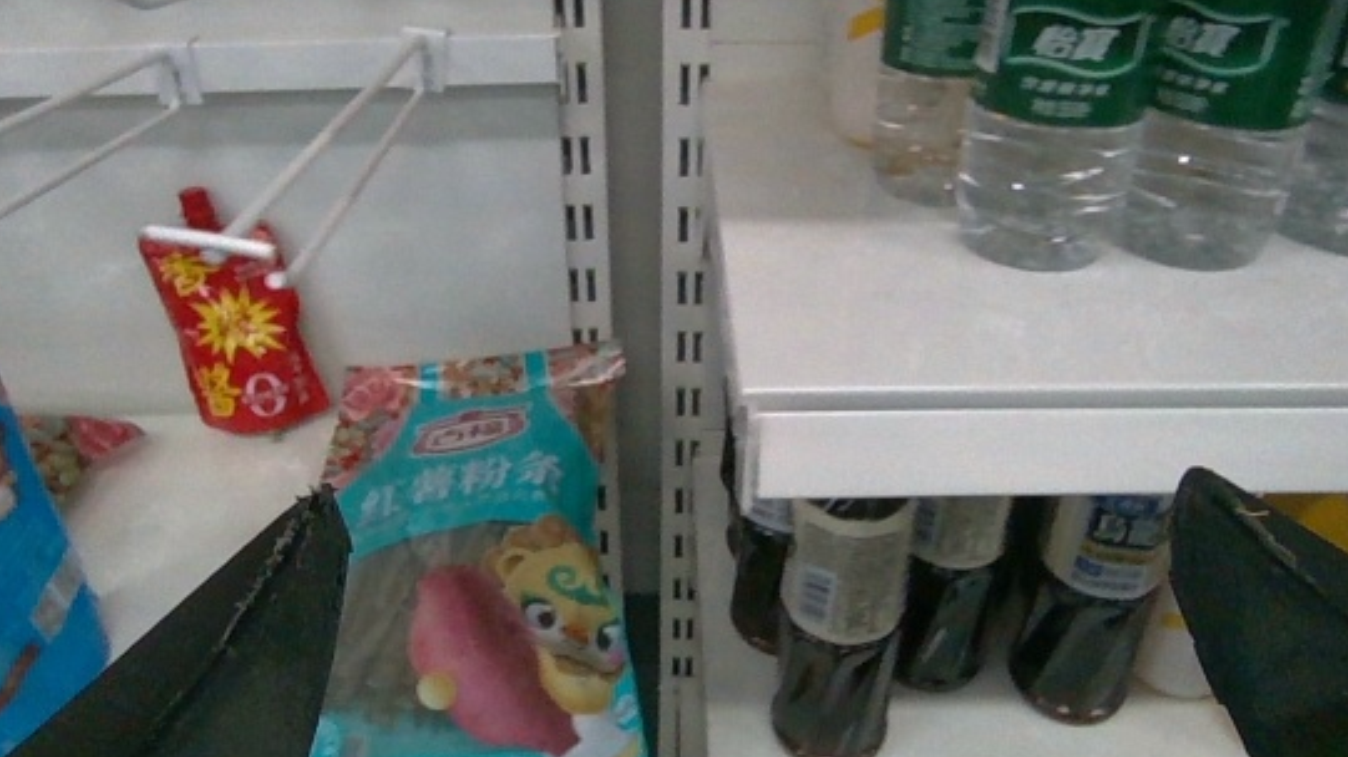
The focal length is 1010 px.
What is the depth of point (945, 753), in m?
0.553
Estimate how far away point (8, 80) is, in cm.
58.6
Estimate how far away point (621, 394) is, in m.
0.788
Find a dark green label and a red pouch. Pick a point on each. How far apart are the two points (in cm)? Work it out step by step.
Dark green label: pixel (1244, 43), depth ≈ 35.5 cm
Red pouch: pixel (247, 359), depth ≈ 69.5 cm
Offset across the image ≈ 50.9 cm
Depth offset = 69.5 - 35.5 = 34.0 cm
Total distance = √(offset across the image² + depth offset²) = √(50.9² + 34.0²) = 61.2 cm
